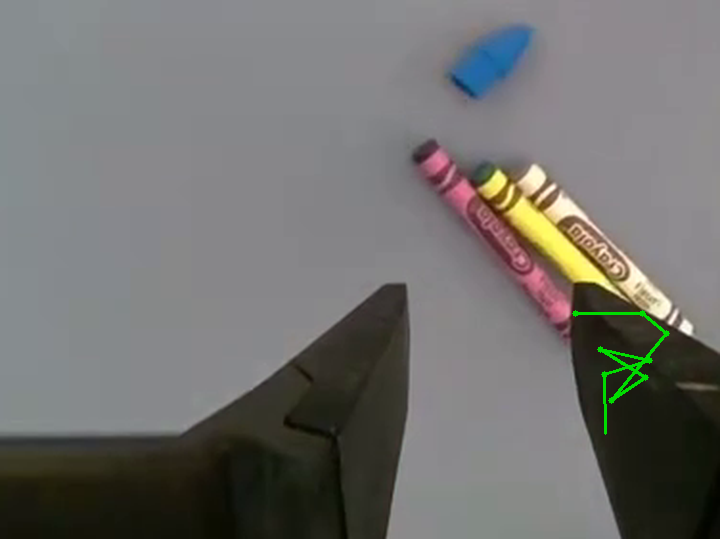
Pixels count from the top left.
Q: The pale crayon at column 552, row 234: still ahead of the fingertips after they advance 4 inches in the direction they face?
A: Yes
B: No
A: B
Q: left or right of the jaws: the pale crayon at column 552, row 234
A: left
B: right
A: B
